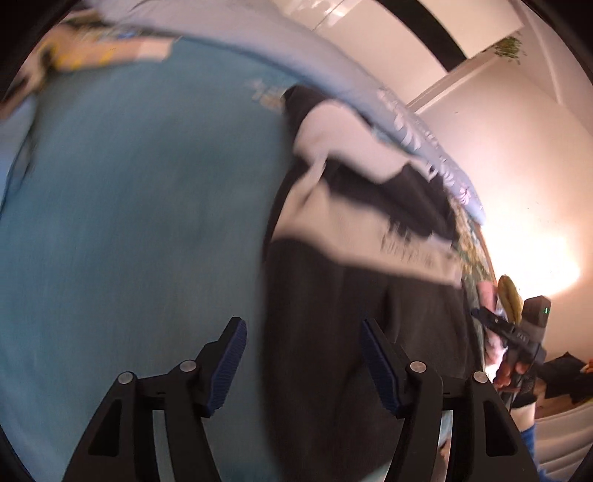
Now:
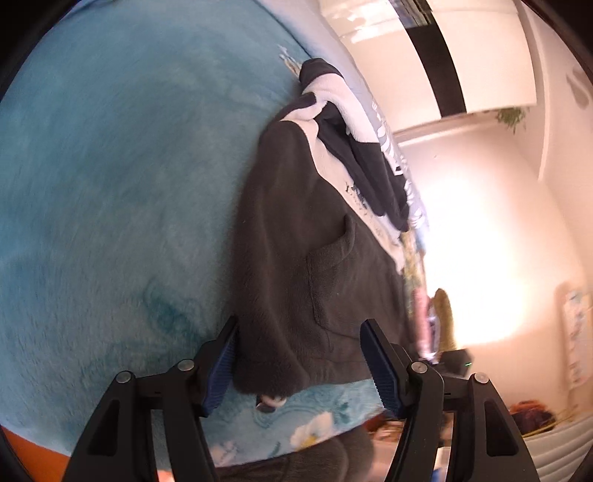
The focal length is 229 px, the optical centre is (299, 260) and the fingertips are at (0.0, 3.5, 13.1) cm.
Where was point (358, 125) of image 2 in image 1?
[372, 165]
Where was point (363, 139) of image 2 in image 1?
[383, 179]
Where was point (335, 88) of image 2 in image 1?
[329, 129]
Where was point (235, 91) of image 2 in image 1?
[212, 204]
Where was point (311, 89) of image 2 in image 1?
[303, 142]
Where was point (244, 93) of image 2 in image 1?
[225, 197]
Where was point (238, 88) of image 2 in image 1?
[215, 195]
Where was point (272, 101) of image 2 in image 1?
[262, 178]
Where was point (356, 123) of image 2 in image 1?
[369, 164]
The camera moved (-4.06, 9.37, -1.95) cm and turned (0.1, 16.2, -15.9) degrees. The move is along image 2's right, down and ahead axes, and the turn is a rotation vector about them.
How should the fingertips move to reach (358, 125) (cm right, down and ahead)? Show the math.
Match in image 1: (372, 165)
Lens distortion: too large to triangulate
Depth by eye ≈ 25.0 cm
Right of the camera ≈ 7.7 cm
Down from the camera ≈ -17.4 cm
From the fingertips = (right, down, depth) - fingertips = (7.7, -17.4, 25.0) - (0.0, 3.5, 13.1) = (7.7, -20.9, 11.9) cm
Would the fingertips close on that exact spot? no
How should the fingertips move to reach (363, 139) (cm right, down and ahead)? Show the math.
Match in image 1: (383, 179)
Lens distortion: too large to triangulate
Depth by eye ≈ 27.0 cm
Right of the camera ≈ 8.8 cm
Down from the camera ≈ -16.3 cm
From the fingertips = (right, down, depth) - fingertips = (8.8, -16.3, 27.0) - (0.0, 3.5, 13.1) = (8.8, -19.8, 13.9) cm
Would the fingertips close on that exact spot? no
